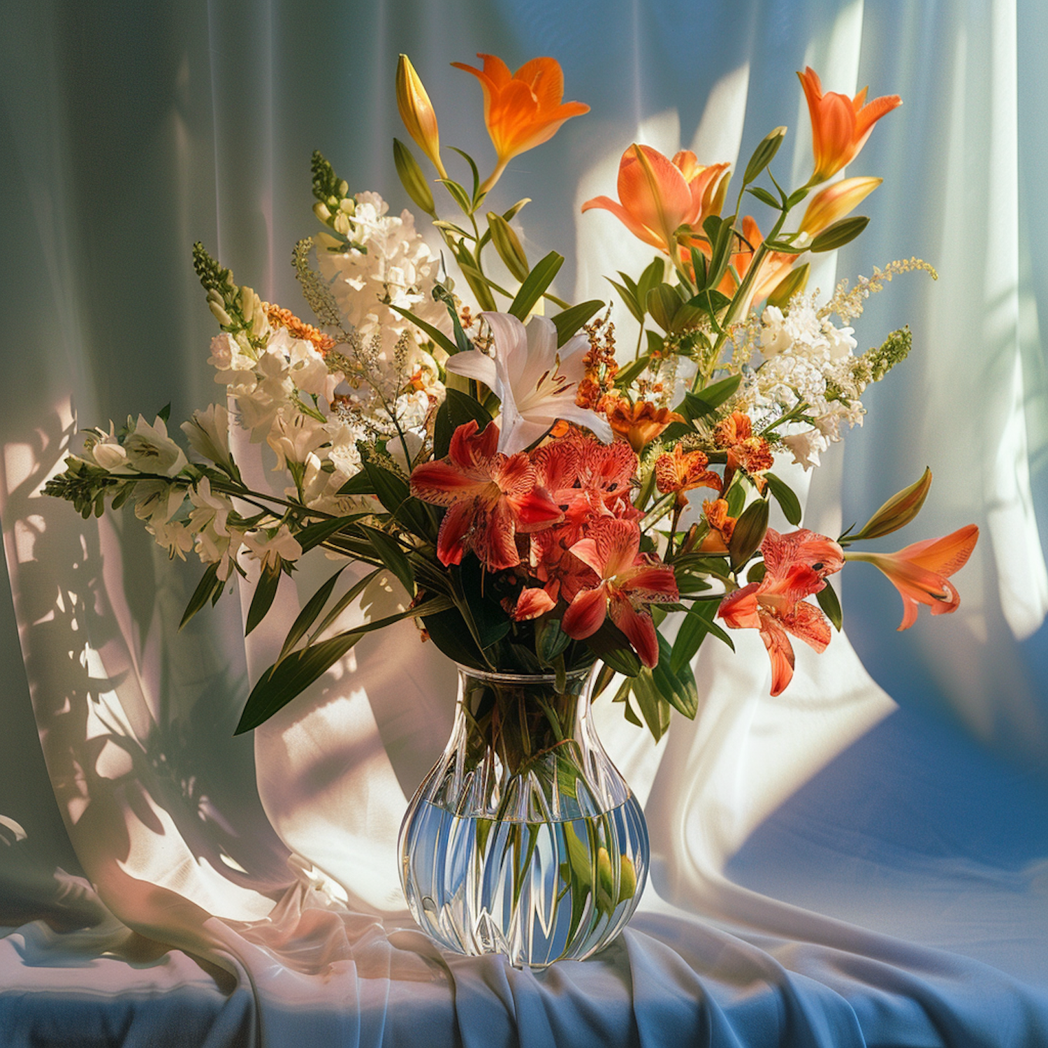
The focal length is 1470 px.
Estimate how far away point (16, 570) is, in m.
1.510
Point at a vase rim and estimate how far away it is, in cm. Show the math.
Location: (521, 676)
Edge pixels: (458, 671), (591, 672)
Apparent span = √((591 - 458)² + (672 - 671)²) = 133 px
True span ≈ 11.2 cm
Depth = focal length · true span / apparent span = 1470 · 11.2 / 133 = 123.8 cm
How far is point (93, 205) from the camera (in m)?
1.517
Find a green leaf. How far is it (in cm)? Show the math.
Location: (314, 666)
Edge pixels: (236, 729), (446, 597)
Apparent span = √((446 - 236)² + (729 - 597)²) = 248 px
True span ≈ 21.3 cm
Depth = focal length · true span / apparent span = 1470 · 21.3 / 248 = 126.3 cm
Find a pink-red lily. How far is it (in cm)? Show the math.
Location: (786, 597)
Edge pixels: (771, 692), (807, 530)
Apparent span = √((807 - 771)² + (692 - 530)²) = 166 px
True span ≈ 12.4 cm
Depth = focal length · true span / apparent span = 1470 · 12.4 / 166 = 109.8 cm
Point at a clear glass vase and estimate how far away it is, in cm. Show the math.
Location: (523, 826)
Edge pixels: (521, 675), (525, 964)
Apparent span = √((525 - 521)² + (964 - 675)²) = 289 px
True span ≈ 25.2 cm
Depth = focal length · true span / apparent span = 1470 · 25.2 / 289 = 128.2 cm
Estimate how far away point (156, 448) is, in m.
1.127
